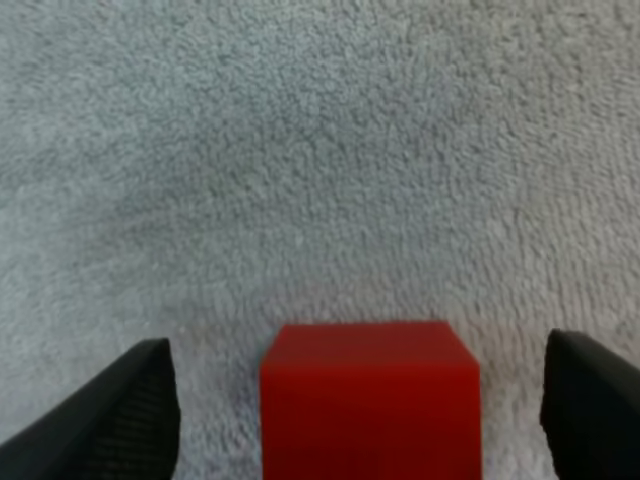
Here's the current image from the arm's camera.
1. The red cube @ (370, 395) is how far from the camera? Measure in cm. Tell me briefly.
Measured from the camera, the red cube @ (370, 395) is 11.1 cm away.
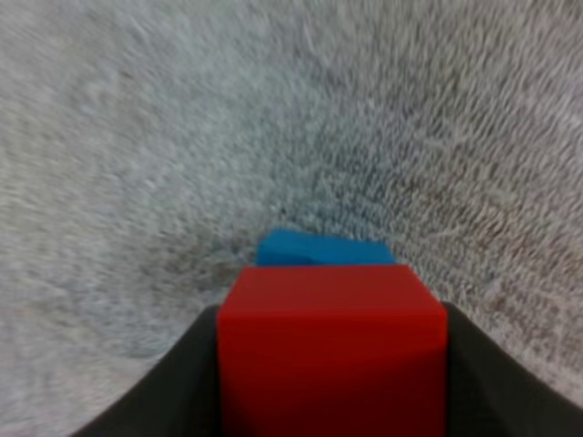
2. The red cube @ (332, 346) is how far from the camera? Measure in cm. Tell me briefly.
Measured from the camera, the red cube @ (332, 346) is 10.5 cm away.
